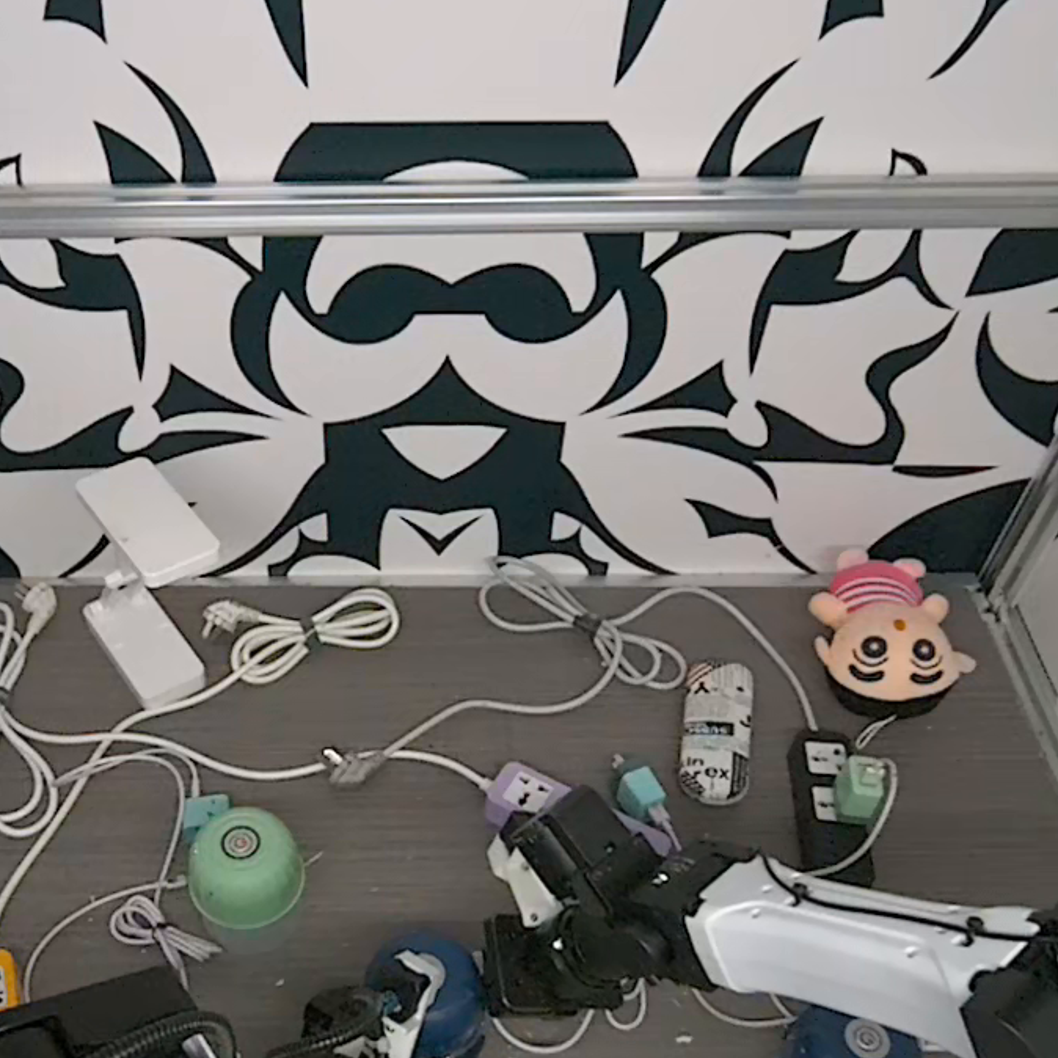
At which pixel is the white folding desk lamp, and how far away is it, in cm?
(156, 540), 91.0 cm
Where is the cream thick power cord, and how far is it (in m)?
(352, 766), 1.049 m
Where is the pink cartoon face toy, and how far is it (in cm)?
(884, 645), 106.5 cm
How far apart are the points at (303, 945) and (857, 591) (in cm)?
62.4
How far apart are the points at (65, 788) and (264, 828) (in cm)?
24.1
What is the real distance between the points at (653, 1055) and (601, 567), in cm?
53.9
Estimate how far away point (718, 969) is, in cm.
64.9
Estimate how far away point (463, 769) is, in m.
1.068
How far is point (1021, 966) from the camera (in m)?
0.512
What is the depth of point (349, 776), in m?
1.049
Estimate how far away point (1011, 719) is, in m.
1.134
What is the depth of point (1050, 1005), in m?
0.481
